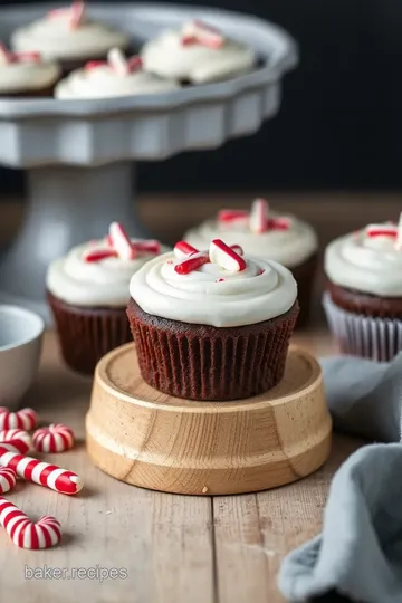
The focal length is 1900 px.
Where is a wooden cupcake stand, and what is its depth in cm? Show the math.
Position in the image: (207, 431)
Edges: (86, 429), (329, 433)
Apparent size = sqrt((329 - 86)**2 + (433 - 429)**2) = 243 px
True size ~ 10.2 cm
Depth = focal length * true size / apparent size = 1900 * 10.2 / 243 = 79.8 cm
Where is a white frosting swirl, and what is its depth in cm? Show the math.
Position in the image: (214, 293)
Edges: (130, 290), (295, 295)
Apparent size = sqrt((295 - 130)**2 + (295 - 290)**2) = 165 px
True size ~ 6.9 cm
Depth = focal length * true size / apparent size = 1900 * 6.9 / 165 = 79.5 cm
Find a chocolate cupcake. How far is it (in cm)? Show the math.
Position in the image: (212, 322)
Edges: (130, 317), (293, 326)
Apparent size = sqrt((293 - 130)**2 + (326 - 317)**2) = 163 px
True size ~ 6.8 cm
Depth = focal length * true size / apparent size = 1900 * 6.8 / 163 = 79.3 cm
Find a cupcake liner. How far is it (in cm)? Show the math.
Position in the image: (210, 356)
Edges: (136, 350), (284, 359)
Apparent size = sqrt((284 - 136)**2 + (359 - 350)**2) = 148 px
True size ~ 6.2 cm
Depth = focal length * true size / apparent size = 1900 * 6.2 / 148 = 79.6 cm
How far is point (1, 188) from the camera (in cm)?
117.8
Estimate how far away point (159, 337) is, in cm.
79.5
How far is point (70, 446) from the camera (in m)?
0.836
